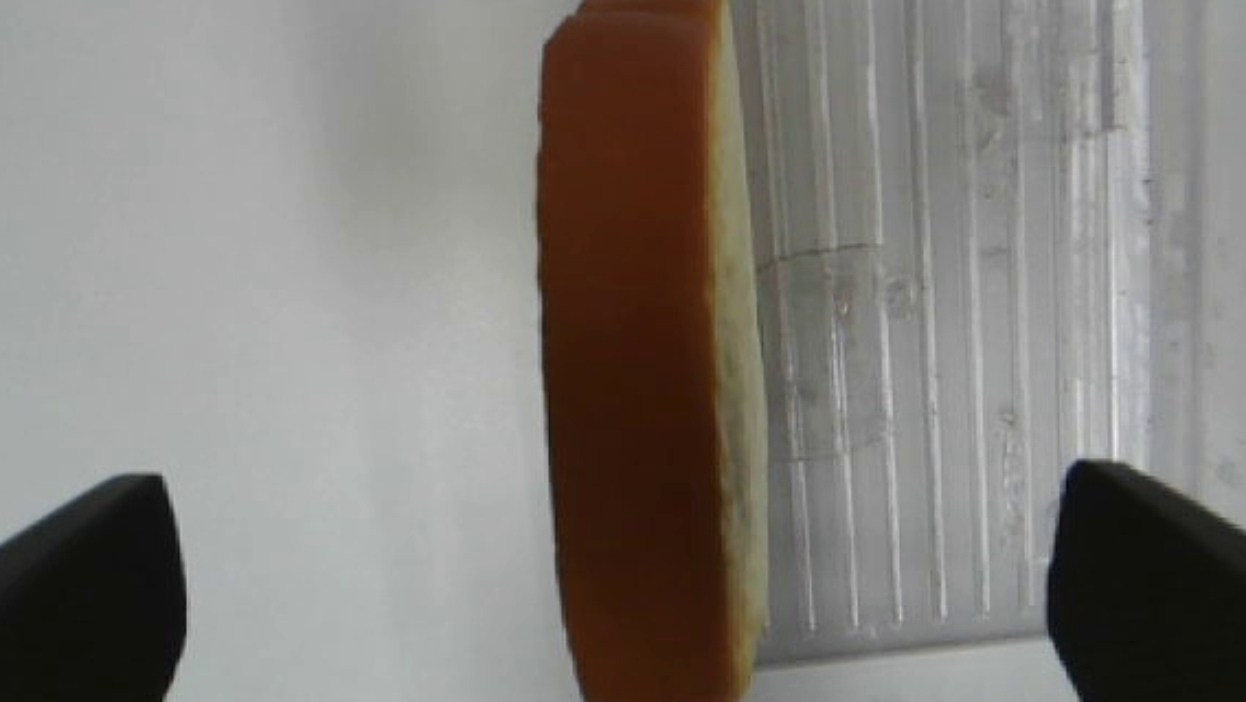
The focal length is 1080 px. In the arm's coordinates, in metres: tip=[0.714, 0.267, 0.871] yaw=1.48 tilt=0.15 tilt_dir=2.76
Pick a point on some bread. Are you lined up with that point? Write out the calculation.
Bread: at (652, 360)
Where the gripper would land: (615, 541)
Error right in the picture ≈ 0.003 m
Error up in the picture ≈ 0.020 m
Picture right, in the arm's axes = (cos(yaw), sin(yaw)) = (cos(1.48), sin(1.48)) = (0.091, 0.996)
Picture up, in the arm's axes = (-sin(yaw), cos(yaw)) = (-0.996, 0.091)
Move = error right * picture right + error up * picture up = 0.003 * (0.091, 0.996) + 0.020 * (-0.996, 0.091) = (-0.020, 0.005) m
Goal = tip + move = (0.714, 0.267) + (-0.020, 0.005) = (0.694, 0.272) m
Length of the move = sqrt((-0.020)^2 + 0.005^2) = 0.021 m
Lined up (within 0.02 m)? 0.021 >= 0.02, so no
